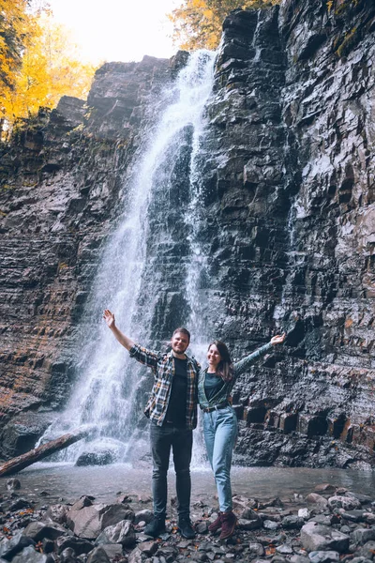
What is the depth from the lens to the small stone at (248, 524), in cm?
443.0
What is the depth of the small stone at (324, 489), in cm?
616.4
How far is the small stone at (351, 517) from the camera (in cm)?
448.0
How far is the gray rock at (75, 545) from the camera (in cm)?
394.7
